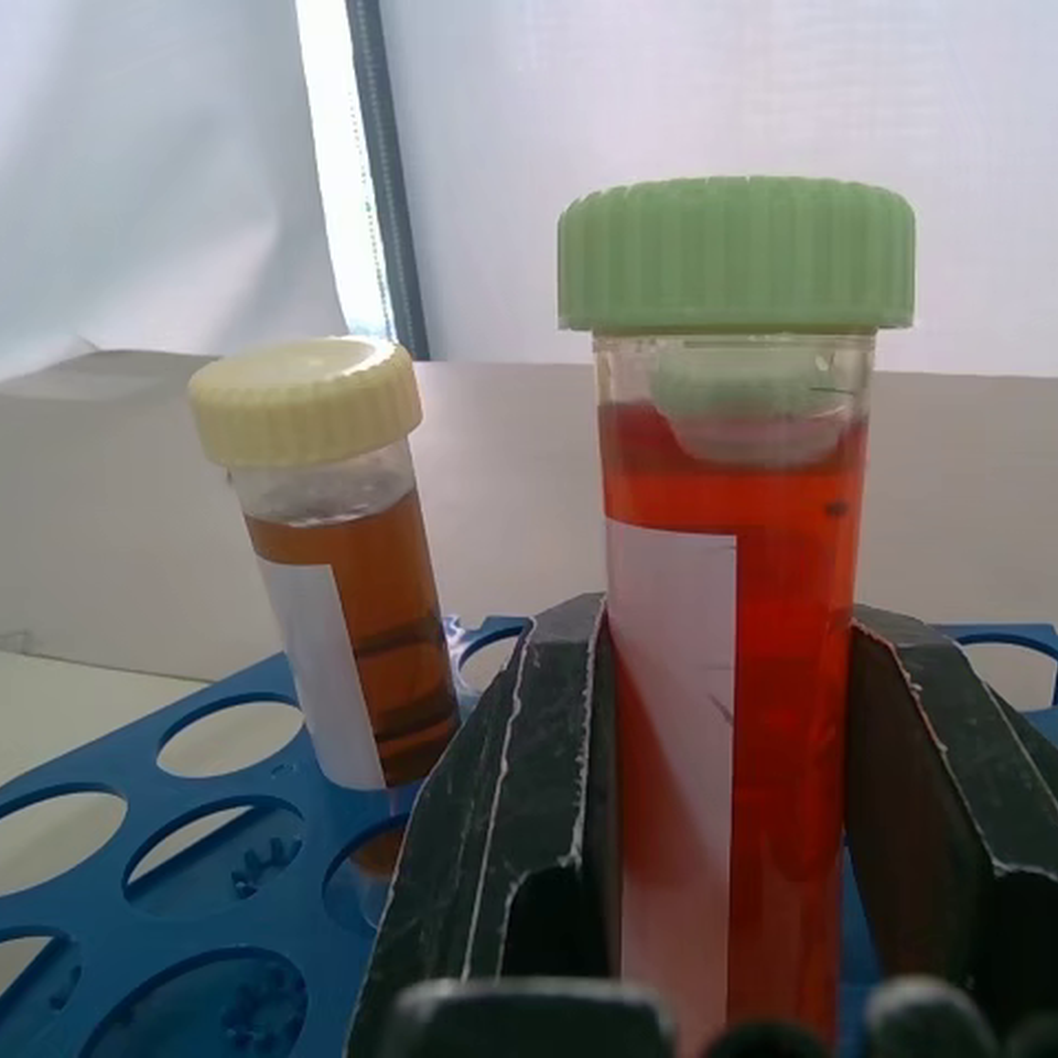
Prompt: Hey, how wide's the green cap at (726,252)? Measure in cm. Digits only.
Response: 1.1

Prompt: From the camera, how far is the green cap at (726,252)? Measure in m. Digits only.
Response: 0.067

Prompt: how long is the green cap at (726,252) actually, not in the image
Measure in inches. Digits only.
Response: 1.2

